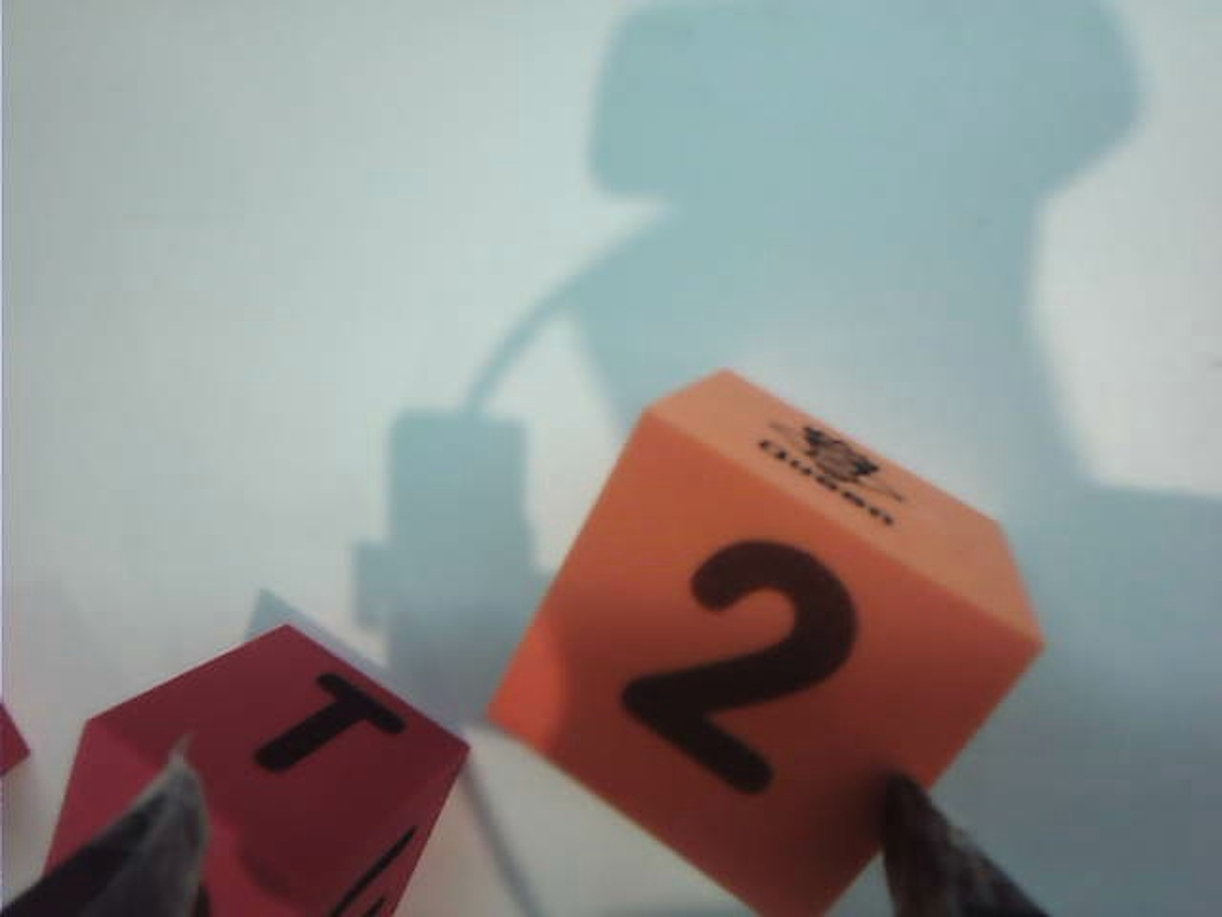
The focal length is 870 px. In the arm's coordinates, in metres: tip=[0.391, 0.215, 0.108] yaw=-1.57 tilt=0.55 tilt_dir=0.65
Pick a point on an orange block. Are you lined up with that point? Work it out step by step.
Orange block: at (764, 648)
Going straight down, the gripper lands at: (614, 716)
Offset right in the picture ≈ 0.020 m
Offset up in the picture ≈ 0.013 m
Picture right, in the arm's axes = (cos(yaw), sin(yaw)) = (cos(-1.57), sin(-1.57)) = (0.001, -1.000)
Picture up, in the arm's axes = (-sin(yaw), cos(yaw)) = (1.000, 0.001)
Move = offset right · picture right + offset up · picture up = 0.020 · (0.001, -1.000) + 0.013 · (1.000, 0.001) = (0.013, -0.020) m
New position = tip + move = (0.391, 0.215) + (0.013, -0.020) = (0.404, 0.195) m
Distance to move = √(0.013² + (-0.020)²) = 0.024 m
Lined up (within 0.02 m)? 0.024 ≥ 0.02, so no
